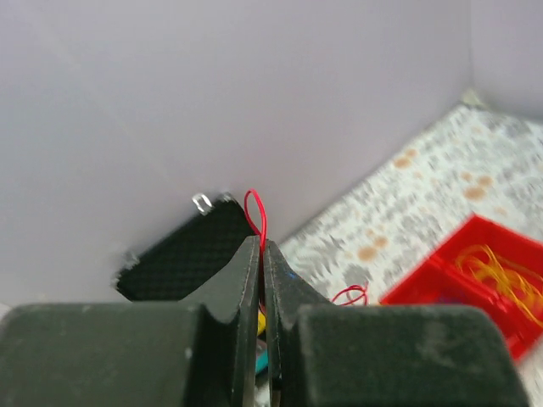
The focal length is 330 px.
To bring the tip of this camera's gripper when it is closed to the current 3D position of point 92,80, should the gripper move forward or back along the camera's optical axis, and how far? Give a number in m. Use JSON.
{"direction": "forward", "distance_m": 0.364}

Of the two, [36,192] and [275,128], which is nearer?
[36,192]

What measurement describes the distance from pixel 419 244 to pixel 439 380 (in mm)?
726

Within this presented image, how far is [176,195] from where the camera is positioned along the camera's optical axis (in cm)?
66.3

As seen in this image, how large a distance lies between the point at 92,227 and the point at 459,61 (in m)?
0.957

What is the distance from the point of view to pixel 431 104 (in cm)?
88.0

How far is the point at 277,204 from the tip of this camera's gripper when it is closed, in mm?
644

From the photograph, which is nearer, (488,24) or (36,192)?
(36,192)

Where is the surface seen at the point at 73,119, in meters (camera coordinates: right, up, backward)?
(-0.305, 0.138, -0.525)

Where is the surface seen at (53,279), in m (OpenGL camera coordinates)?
(-0.404, -0.140, -0.631)

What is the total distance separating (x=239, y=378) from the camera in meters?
0.062

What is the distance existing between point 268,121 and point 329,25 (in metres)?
0.220

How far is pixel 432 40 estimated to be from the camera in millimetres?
783

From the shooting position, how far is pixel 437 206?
0.730 meters

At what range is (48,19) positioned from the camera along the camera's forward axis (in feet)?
1.504

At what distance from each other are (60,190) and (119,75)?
219 mm

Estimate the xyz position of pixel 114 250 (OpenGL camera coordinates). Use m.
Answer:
(-0.298, -0.088, -0.659)

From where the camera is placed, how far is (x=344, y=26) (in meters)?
0.665

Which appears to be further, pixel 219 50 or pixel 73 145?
pixel 219 50

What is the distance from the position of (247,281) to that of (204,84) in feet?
1.845

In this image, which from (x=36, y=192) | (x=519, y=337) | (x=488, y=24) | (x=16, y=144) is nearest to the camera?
(x=519, y=337)

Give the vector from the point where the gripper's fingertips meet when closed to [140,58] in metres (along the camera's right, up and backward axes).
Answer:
(-0.198, 0.256, -0.380)

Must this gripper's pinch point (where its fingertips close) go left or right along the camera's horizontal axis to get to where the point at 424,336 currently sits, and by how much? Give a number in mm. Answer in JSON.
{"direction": "right", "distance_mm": 17}

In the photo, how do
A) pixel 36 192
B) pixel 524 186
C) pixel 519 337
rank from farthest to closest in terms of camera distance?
pixel 524 186, pixel 36 192, pixel 519 337

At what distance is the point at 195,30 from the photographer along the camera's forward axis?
21.50 inches

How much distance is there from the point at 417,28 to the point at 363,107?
21.1cm

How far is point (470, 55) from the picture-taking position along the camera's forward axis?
86.6 centimetres
